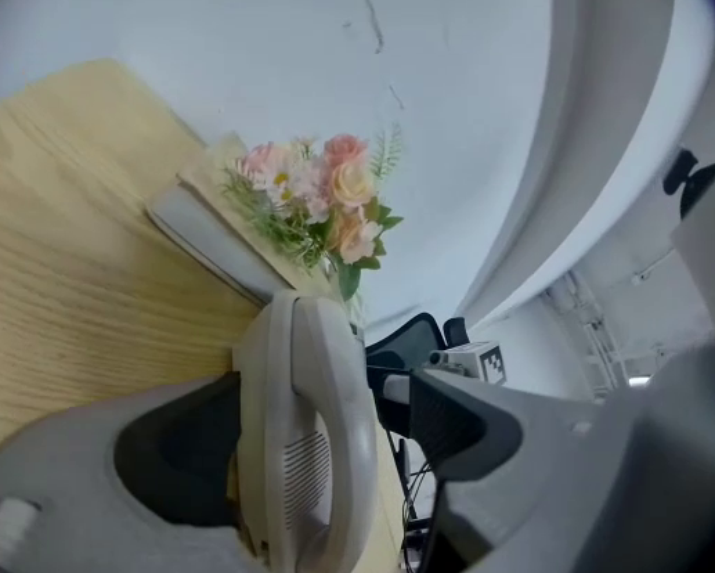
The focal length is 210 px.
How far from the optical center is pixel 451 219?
54.1cm

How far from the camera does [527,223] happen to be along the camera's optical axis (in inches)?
28.94

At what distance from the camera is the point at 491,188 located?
479 mm

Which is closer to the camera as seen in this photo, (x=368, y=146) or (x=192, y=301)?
(x=192, y=301)

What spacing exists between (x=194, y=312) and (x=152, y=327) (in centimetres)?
3.3

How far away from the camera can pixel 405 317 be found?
4.312 feet

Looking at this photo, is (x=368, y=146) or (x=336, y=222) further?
(x=368, y=146)

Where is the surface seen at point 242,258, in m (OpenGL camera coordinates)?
(-0.089, 0.021, -0.147)

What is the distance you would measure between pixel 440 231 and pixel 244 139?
0.538 m

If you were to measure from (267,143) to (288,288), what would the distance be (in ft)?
0.639

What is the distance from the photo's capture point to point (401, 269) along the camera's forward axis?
70.0 centimetres

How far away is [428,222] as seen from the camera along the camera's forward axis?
51.8 centimetres

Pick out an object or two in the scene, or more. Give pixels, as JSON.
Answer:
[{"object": "handset", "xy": [350, 439]}]

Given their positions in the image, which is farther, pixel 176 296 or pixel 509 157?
pixel 509 157

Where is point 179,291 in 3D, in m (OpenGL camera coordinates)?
(-0.118, -0.005, -0.111)

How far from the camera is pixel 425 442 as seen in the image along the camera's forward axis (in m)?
0.068

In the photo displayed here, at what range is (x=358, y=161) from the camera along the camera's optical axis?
158mm

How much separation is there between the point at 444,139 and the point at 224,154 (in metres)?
0.354
